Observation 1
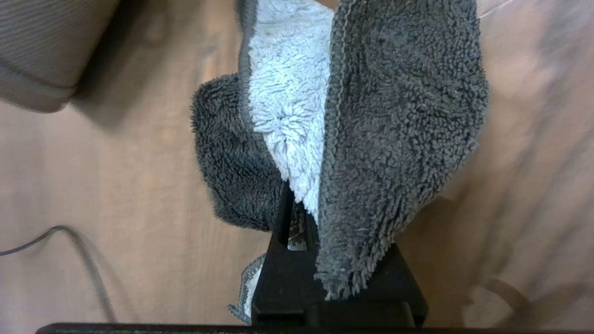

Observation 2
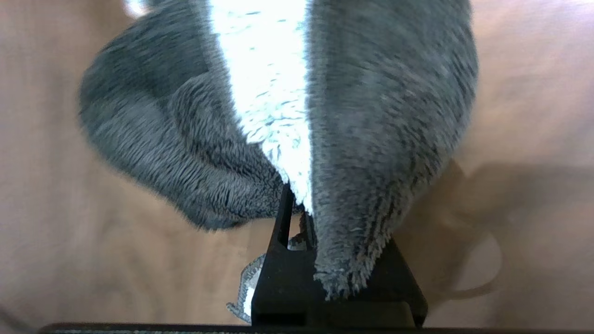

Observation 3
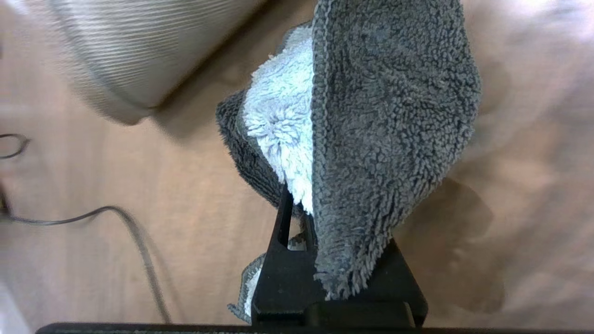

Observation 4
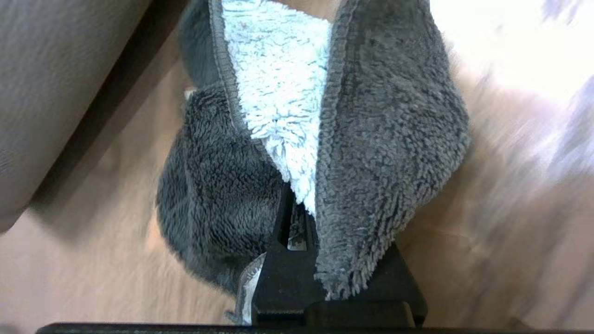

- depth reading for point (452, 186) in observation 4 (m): 0.118
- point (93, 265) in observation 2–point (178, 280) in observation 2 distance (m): 0.088
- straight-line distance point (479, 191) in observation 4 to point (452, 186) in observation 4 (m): 0.010
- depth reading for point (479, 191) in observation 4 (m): 0.114
